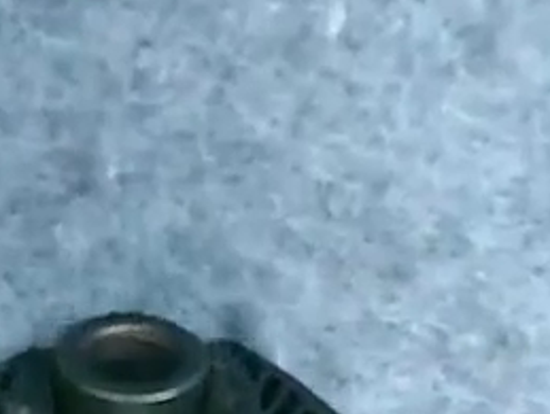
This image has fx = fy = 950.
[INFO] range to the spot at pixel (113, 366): 11.5 cm
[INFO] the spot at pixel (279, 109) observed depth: 11.8 cm
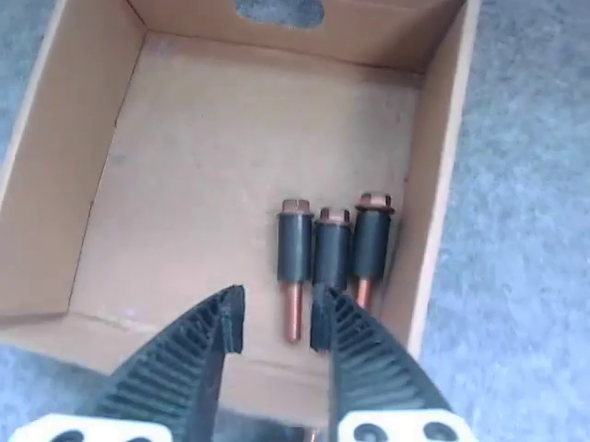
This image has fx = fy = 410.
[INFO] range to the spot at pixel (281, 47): 23.5 cm
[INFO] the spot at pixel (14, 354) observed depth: 24.5 cm
